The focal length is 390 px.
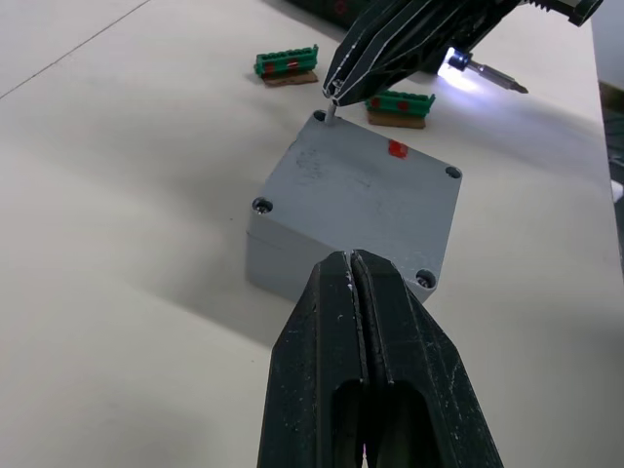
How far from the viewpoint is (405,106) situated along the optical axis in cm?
25.8

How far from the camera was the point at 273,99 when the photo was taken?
255mm

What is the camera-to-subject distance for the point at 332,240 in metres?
0.135

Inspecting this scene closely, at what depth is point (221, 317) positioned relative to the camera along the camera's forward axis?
162mm

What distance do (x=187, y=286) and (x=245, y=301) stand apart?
26 millimetres

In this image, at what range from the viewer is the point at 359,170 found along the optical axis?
15.6cm

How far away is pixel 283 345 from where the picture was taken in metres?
0.063

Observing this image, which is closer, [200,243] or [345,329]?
[345,329]

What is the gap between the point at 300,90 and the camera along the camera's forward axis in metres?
0.266

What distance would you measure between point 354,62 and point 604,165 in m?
0.243

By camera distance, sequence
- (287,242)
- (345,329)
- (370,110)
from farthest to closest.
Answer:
(370,110), (287,242), (345,329)

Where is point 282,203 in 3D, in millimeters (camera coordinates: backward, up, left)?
(-140, 10, 11)

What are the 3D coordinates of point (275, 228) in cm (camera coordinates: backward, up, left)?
(-13.8, 0.1, 1.3)

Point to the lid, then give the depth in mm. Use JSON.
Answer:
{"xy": [366, 179], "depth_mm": 154}

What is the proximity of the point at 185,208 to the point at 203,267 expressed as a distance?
0.113 ft

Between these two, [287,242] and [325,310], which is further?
[287,242]

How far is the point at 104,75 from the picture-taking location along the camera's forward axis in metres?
0.238

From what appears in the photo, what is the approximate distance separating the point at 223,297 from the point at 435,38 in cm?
13.6
